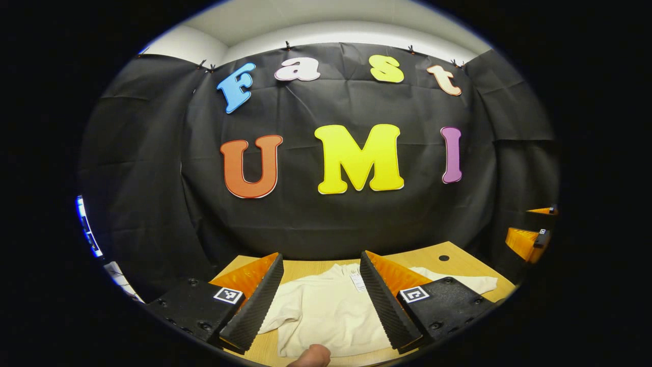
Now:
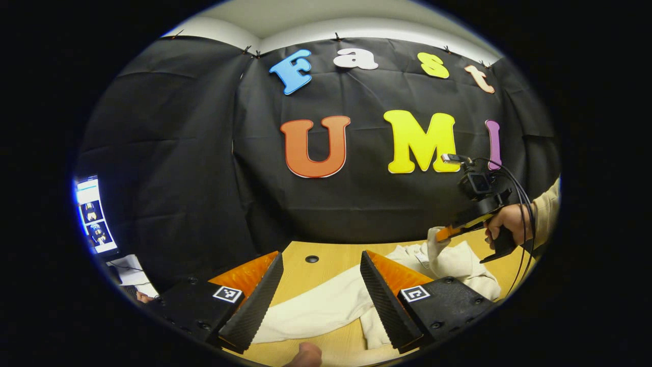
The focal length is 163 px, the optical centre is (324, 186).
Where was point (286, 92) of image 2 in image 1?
[227, 110]
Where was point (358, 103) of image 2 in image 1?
[291, 120]
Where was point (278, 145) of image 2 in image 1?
[218, 165]
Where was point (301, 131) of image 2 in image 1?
[237, 151]
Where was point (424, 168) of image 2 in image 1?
[358, 187]
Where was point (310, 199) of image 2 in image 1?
[248, 218]
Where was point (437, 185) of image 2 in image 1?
[376, 204]
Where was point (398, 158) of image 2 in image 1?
[328, 178]
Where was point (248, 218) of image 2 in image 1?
[200, 234]
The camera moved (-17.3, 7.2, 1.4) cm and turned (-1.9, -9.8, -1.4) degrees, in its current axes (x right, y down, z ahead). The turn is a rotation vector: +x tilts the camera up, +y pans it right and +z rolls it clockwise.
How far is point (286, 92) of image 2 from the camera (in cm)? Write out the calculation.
Same point in image 1: (227, 110)
Lens distortion: too large to triangulate
Depth by eye ≈ 68.7 cm
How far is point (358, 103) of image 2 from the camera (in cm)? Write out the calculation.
Same point in image 1: (291, 120)
Lens distortion: too large to triangulate
Depth by eye ≈ 62.1 cm
